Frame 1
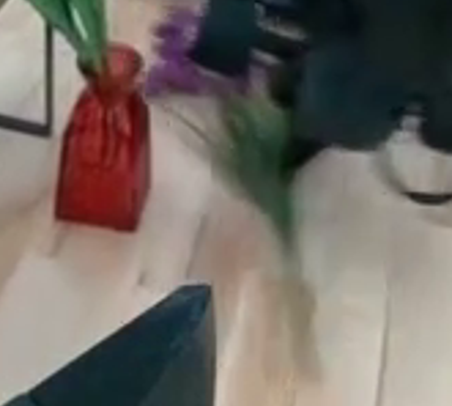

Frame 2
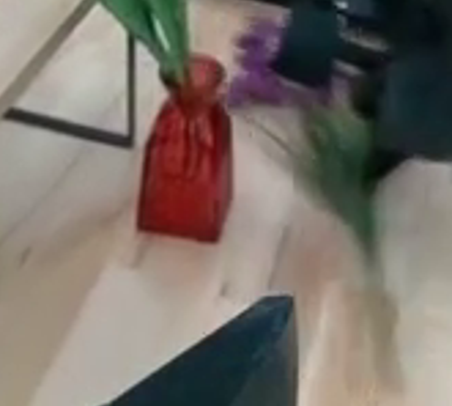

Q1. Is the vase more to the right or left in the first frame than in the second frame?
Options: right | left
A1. left

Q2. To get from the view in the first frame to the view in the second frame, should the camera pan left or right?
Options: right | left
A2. left

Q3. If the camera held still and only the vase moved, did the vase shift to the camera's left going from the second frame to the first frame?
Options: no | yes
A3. yes

